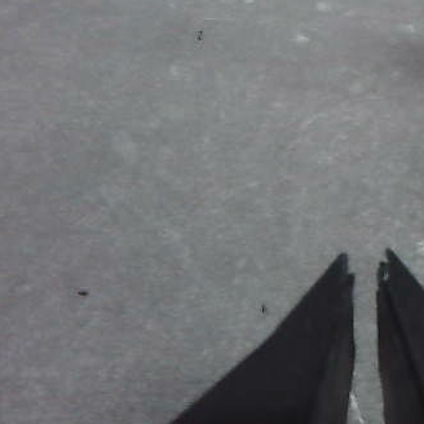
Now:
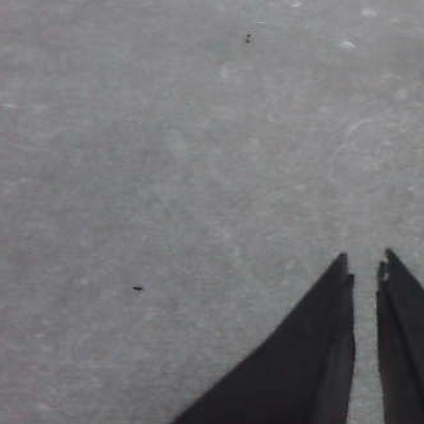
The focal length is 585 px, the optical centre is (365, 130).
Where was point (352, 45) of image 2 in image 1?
[307, 40]
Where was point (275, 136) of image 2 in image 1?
[228, 133]
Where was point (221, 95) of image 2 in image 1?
[172, 93]
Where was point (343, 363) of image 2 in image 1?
on the gripper
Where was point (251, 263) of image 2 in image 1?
[201, 262]
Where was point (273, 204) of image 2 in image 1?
[224, 202]
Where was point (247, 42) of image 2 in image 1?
[199, 38]
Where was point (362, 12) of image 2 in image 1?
[317, 6]
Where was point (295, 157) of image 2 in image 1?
[248, 153]
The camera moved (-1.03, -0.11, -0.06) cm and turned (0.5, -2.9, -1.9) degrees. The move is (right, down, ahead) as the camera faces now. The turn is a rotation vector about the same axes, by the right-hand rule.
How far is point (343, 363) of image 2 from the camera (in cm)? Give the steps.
Match in image 1: it moves with the camera, so can't triangulate
Depth by eye ≈ 9.5 cm
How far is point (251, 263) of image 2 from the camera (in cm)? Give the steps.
Match in image 1: (201, 262)
Lens distortion: small
Without the rotation = (201, 262) rotated by (-0.5, 2.9, 1.9) degrees = (228, 261)
Shift in x = 228 − 251 = -23 px
Pixels from centre = 228 − 365 = -137 px
Depth = (focal length × move right − pixels from centre × move ahead) ÷ shift = (585 × (-1.03) − (-137) × (-0.06)) ÷ (-23) = (-602.55 − 8.22) ÷ (-23) = -610.77 ÷ (-23) = 26.6 cm
